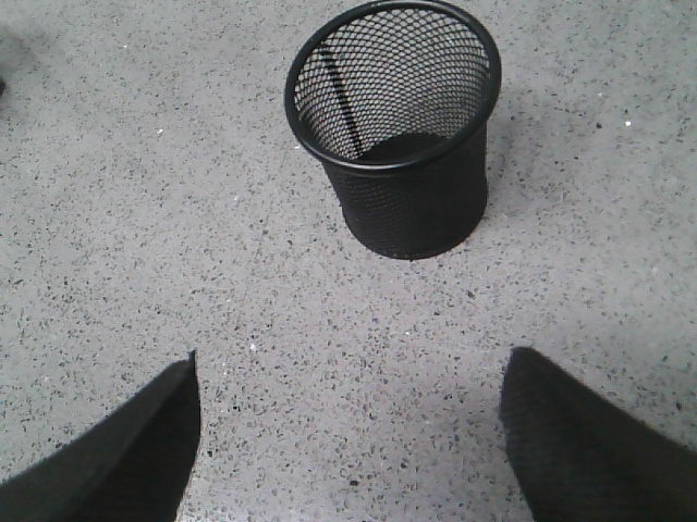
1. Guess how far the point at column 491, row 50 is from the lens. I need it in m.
About 0.218 metres.
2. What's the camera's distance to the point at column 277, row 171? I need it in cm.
About 33.2 centimetres.
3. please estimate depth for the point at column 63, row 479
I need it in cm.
About 7.2 centimetres.
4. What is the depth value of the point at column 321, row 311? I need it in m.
About 0.287 metres.
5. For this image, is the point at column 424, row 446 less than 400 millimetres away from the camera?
Yep.
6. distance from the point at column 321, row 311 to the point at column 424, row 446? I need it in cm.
About 8.5 centimetres.
